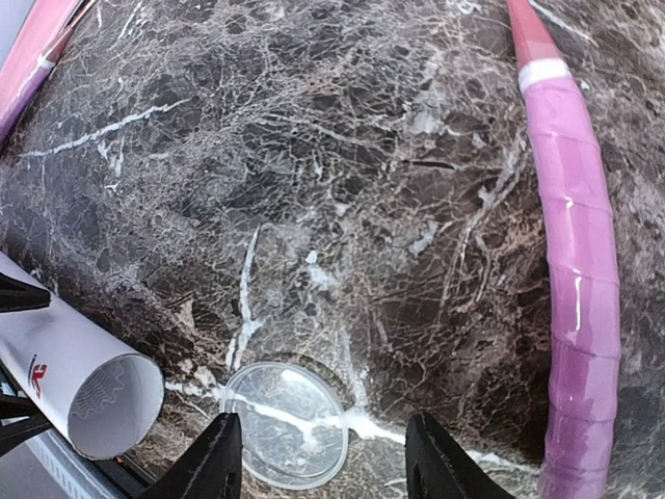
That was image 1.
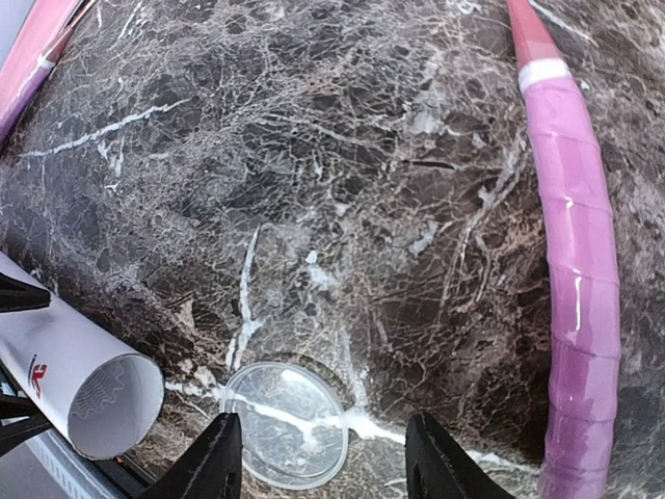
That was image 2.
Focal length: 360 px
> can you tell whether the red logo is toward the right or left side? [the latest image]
Left.
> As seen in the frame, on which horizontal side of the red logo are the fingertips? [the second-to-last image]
Right.
